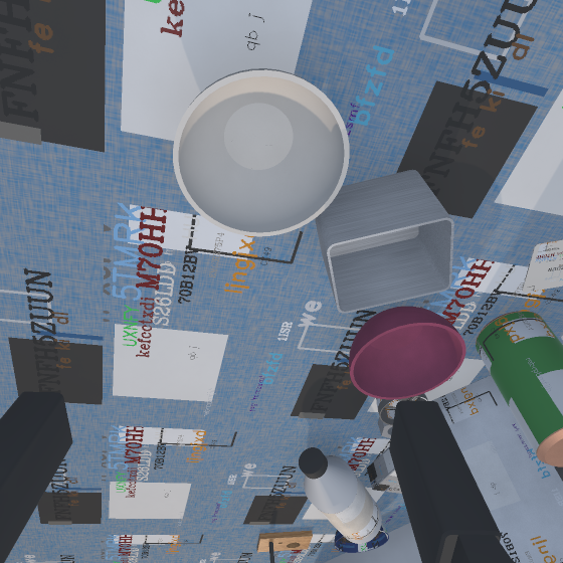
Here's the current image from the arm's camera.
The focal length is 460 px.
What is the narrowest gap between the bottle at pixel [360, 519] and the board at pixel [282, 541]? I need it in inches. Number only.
3.7
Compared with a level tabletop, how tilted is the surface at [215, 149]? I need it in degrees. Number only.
41
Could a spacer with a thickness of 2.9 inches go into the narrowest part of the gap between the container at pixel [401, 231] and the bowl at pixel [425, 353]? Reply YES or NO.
NO
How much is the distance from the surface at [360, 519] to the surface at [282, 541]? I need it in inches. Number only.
7.9
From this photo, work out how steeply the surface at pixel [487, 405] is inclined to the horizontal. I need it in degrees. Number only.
90
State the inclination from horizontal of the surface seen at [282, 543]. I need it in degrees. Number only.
1
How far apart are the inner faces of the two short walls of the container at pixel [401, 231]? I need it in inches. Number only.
3.0
